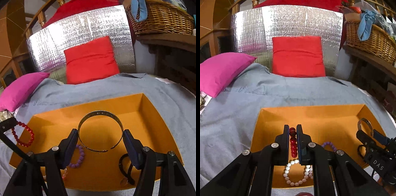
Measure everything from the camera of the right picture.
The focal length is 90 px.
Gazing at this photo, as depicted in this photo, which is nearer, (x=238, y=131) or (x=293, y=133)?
(x=293, y=133)

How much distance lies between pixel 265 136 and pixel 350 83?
60.2 cm

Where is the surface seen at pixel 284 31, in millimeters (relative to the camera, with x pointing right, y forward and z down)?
(-100, 628, -566)

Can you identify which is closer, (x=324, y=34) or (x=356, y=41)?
(x=356, y=41)

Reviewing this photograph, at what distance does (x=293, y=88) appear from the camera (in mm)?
445

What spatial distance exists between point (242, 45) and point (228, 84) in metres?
0.566

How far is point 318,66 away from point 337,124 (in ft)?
1.608

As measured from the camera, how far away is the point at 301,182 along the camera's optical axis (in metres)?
0.136

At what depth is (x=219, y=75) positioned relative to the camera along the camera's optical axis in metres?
0.264

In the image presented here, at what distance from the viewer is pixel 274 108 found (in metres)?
0.246

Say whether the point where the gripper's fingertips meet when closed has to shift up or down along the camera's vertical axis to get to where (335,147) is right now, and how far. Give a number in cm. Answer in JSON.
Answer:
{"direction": "down", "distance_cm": 8.8}

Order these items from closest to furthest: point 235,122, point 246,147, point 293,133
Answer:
point 293,133
point 246,147
point 235,122

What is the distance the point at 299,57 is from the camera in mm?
635

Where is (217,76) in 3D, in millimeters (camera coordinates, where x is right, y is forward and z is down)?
(-313, 253, -90)

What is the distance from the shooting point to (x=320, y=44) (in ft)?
2.245

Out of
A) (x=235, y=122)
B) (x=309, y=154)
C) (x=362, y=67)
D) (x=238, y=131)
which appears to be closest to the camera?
(x=309, y=154)

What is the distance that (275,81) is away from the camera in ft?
1.558

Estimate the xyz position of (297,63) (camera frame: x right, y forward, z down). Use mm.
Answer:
(-4, 627, -243)

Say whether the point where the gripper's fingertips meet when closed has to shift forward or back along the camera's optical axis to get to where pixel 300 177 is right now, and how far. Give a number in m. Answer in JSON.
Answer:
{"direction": "forward", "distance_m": 0.019}

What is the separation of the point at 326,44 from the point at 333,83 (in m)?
0.429

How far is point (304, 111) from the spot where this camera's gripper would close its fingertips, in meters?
0.139

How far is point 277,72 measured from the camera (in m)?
0.614

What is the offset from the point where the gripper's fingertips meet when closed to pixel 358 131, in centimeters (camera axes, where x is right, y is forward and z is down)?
(13.3, 2.2, 2.1)

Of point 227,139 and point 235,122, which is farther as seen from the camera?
point 235,122

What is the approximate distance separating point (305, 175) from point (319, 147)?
0.498 feet

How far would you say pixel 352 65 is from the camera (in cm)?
87.0

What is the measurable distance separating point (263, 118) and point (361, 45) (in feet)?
2.273
